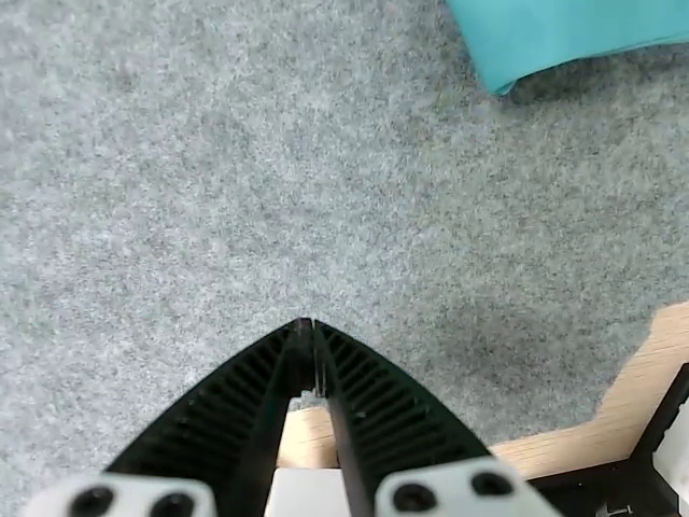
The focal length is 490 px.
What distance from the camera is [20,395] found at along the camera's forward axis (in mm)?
251

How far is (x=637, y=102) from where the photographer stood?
8.06 inches

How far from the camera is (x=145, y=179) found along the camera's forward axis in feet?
0.708

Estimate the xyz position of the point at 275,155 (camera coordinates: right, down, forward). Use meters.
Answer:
(-0.024, -0.043, 0.212)

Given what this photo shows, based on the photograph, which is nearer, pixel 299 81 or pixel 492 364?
pixel 299 81

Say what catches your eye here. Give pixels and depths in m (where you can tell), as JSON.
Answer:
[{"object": "wooden board", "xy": [646, 377], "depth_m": 0.242}, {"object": "teal shirt", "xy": [571, 32]}]

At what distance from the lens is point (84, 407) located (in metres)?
0.252

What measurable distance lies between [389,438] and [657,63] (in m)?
0.200

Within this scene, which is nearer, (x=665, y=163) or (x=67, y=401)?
(x=665, y=163)

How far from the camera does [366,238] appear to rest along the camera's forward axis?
0.222 meters

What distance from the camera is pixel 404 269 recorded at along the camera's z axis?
0.227 m

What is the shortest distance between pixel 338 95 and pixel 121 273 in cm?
12.8

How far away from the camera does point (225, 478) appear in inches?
3.20

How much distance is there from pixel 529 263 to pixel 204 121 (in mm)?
158

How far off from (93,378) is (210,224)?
10.2 cm

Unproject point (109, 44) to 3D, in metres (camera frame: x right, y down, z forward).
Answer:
(-0.090, -0.085, 0.200)

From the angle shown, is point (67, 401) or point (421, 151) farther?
point (67, 401)

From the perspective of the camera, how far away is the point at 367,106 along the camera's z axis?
20.6cm
